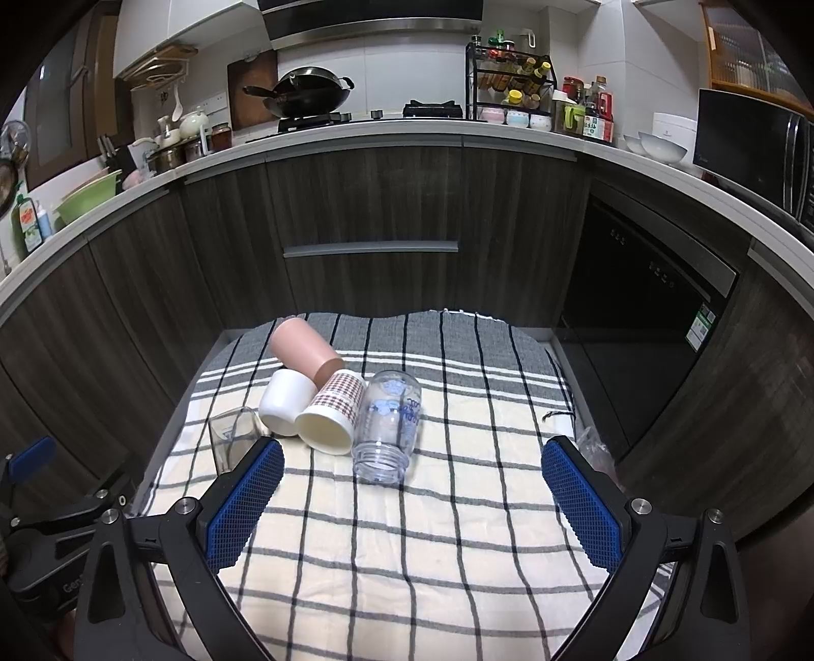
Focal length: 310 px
farther from lens, the plaid-patterned cup at x=326, y=425 or the jar at x=222, y=131: the jar
the plaid-patterned cup at x=326, y=425 real width: 5.6 cm
sensor-to-cloth at x=462, y=561 distance: 25.7 cm
